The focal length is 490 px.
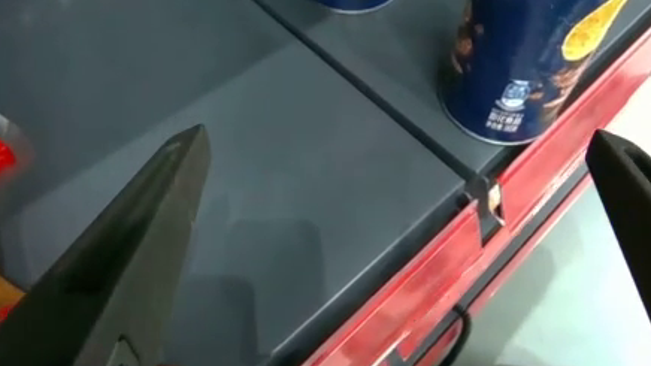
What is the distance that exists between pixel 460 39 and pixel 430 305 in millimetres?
134

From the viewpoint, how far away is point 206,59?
11.12 inches

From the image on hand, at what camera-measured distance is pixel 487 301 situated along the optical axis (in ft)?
3.656

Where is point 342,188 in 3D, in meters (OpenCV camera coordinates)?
(0.009, 0.003, 0.240)

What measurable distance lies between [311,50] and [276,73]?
28mm

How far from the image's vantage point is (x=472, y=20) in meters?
0.215

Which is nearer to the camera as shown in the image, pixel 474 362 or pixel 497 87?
pixel 497 87

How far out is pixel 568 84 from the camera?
220 mm

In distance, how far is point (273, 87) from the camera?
0.273m

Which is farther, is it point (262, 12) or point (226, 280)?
point (262, 12)

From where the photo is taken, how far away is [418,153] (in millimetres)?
250

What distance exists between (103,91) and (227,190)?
9.3cm

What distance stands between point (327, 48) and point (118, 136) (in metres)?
0.122

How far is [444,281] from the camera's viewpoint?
0.821 feet

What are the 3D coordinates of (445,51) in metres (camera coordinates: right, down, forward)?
(0.072, -0.078, 0.285)

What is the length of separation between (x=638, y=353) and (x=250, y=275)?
122.2 centimetres

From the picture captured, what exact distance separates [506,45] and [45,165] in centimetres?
22.2

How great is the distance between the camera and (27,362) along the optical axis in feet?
0.234

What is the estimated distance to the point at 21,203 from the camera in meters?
0.238

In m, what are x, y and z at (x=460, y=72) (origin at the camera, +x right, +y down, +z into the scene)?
(0.066, -0.054, 0.235)

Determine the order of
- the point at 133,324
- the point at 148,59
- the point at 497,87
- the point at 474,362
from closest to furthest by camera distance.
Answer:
1. the point at 133,324
2. the point at 497,87
3. the point at 148,59
4. the point at 474,362

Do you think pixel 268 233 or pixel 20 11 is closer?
pixel 268 233

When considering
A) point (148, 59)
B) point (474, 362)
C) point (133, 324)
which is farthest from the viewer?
point (474, 362)
